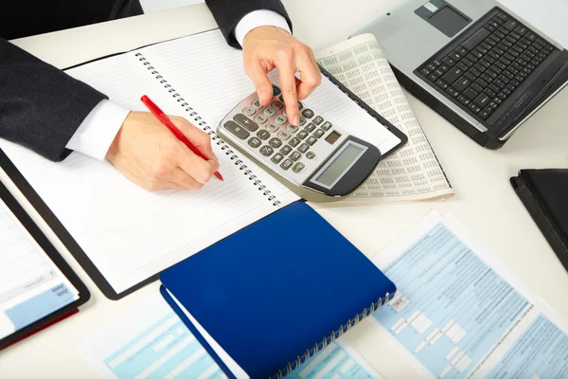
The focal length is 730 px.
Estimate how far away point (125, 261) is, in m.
0.761
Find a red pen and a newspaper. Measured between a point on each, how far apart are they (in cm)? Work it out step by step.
Red pen: at (173, 129), depth ~ 79.3 cm
Newspaper: at (396, 108), depth ~ 94.5 cm
Gap across the image ~ 26.6 cm
Depth gap = 94.5 - 79.3 = 15.2 cm
Total distance = sqrt(gap across the image**2 + depth gap**2) = sqrt(26.6**2 + 15.2**2) = 30.6 cm
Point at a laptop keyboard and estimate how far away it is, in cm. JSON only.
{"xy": [487, 63], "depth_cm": 103.0}
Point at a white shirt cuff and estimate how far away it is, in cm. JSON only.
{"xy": [98, 130], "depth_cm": 79.8}
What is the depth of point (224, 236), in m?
0.798
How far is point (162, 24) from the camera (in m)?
0.971
